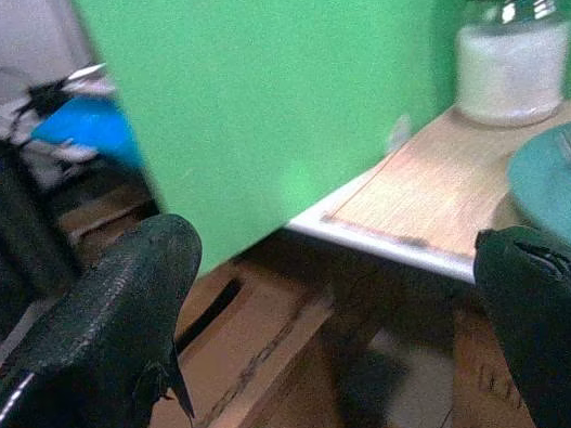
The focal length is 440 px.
How far does point (379, 13) lie from the point of view of this shot in centimeters? 35.8
Tell me how far into the scene point (55, 146) sits, measured from the camera. Use centimeters. 52.9
Report the depth value at point (557, 102). Use centimeters. 40.1
